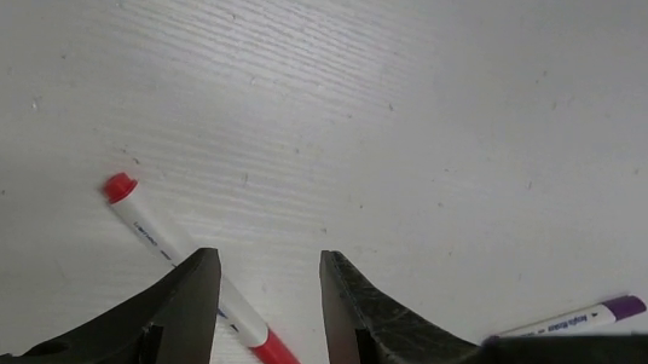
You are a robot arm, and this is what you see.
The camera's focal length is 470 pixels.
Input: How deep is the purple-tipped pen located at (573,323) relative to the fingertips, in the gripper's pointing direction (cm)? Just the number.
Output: 4.4
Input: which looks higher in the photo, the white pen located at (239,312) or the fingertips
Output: the fingertips
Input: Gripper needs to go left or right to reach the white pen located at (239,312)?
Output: left
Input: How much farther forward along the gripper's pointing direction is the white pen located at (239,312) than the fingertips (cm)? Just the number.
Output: 1.2
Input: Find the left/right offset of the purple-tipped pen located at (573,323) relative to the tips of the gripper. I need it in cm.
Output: right by 18.2
